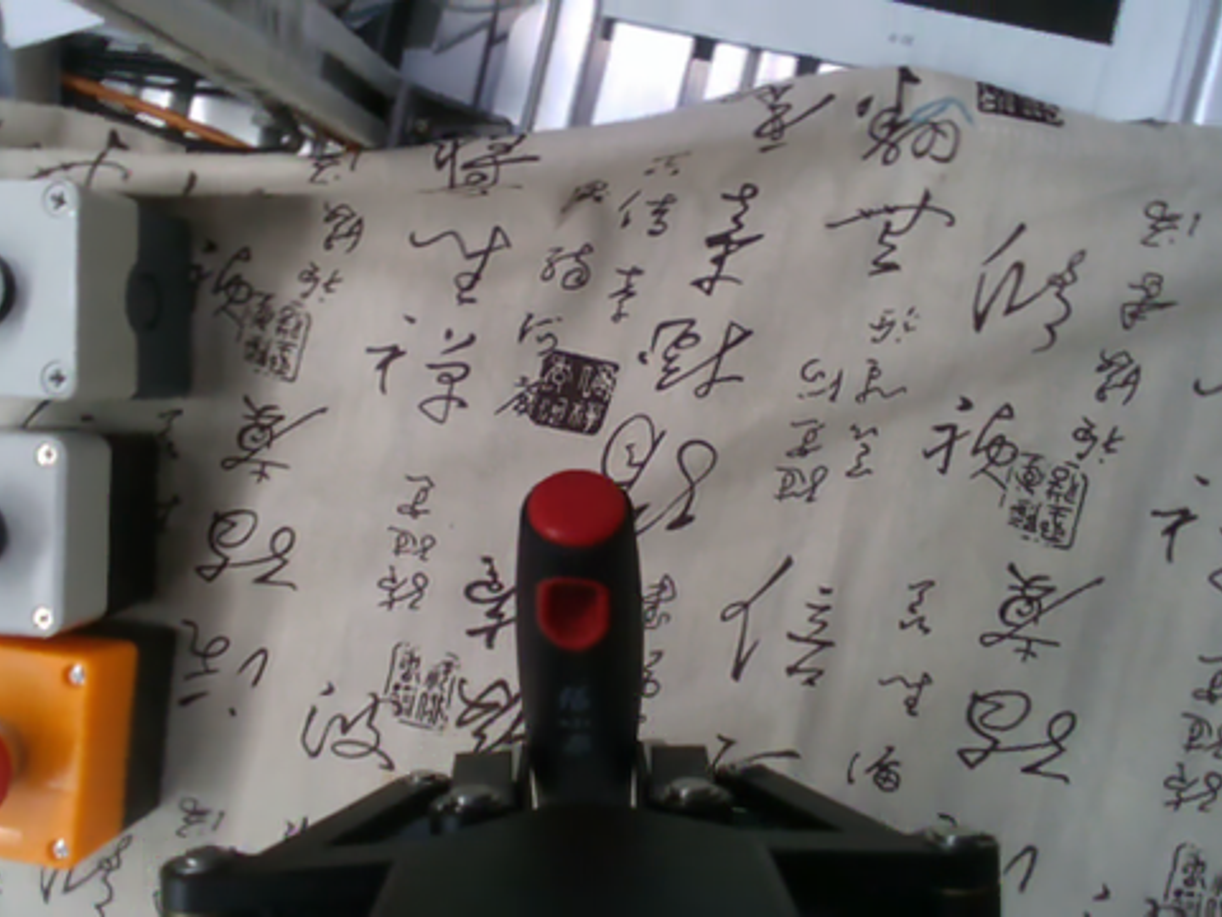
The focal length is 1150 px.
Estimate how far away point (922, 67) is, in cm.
42.8
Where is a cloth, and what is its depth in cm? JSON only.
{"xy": [958, 340], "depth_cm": 42.4}
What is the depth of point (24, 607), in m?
0.408
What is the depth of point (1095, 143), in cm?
41.7
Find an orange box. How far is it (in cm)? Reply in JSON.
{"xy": [47, 689], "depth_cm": 41.3}
